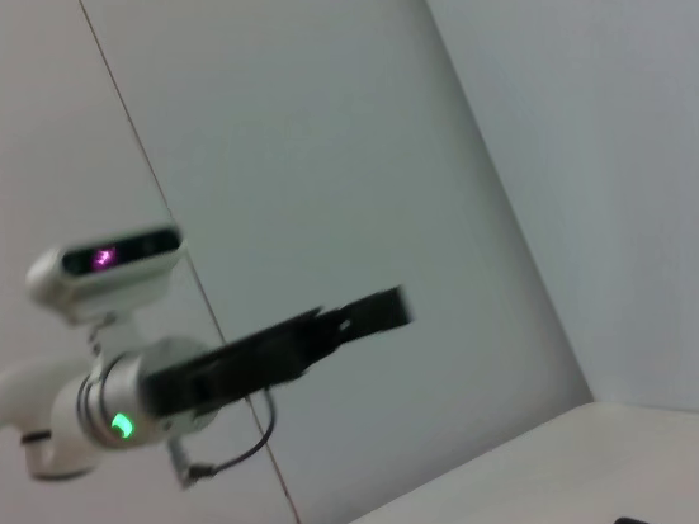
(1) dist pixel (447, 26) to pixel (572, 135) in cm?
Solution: 21.7 cm
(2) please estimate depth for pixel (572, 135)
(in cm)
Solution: 75.1 cm
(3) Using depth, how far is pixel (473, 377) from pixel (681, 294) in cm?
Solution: 26.8 cm
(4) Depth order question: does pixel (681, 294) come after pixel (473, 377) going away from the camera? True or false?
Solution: False
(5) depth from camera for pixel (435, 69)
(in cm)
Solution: 89.7 cm
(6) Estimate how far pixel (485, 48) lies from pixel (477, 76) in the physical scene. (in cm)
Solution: 3.9 cm
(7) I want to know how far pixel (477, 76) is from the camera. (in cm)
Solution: 85.9 cm
